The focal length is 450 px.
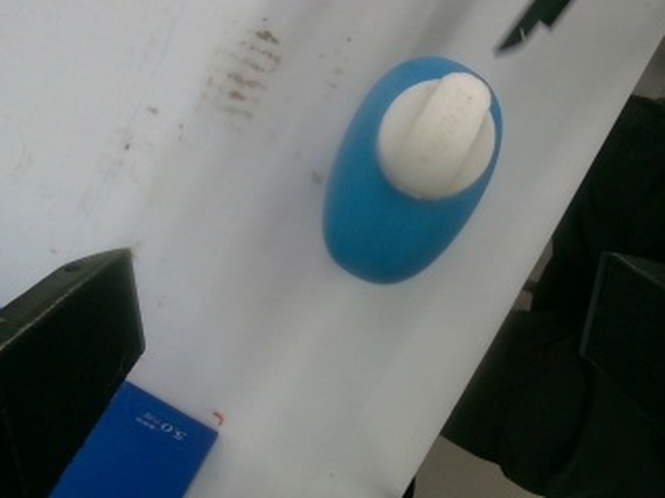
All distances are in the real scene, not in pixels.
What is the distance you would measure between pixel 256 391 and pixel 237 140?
181 mm

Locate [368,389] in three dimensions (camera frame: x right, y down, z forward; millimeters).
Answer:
(26, 101, 325)

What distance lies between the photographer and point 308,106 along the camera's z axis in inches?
12.35

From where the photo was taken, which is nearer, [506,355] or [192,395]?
[192,395]

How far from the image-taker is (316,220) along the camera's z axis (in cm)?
31.8

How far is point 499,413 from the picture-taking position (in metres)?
0.45

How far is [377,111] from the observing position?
139 mm

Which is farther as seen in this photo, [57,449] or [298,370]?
[298,370]

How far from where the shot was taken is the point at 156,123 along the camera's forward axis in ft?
1.03

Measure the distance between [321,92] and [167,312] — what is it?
19.1cm

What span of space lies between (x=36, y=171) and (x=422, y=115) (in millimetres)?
309

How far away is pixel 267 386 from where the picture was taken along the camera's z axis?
32.5cm

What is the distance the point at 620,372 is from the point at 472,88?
0.248ft

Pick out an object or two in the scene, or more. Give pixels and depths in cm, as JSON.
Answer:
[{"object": "bottle", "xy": [406, 177], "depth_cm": 13.1}]

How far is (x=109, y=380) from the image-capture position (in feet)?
0.28

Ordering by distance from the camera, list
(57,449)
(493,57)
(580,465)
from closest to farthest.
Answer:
(57,449)
(493,57)
(580,465)

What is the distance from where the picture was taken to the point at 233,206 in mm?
318

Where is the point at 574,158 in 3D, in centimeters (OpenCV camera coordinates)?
(16.6, -6.2, 31.5)
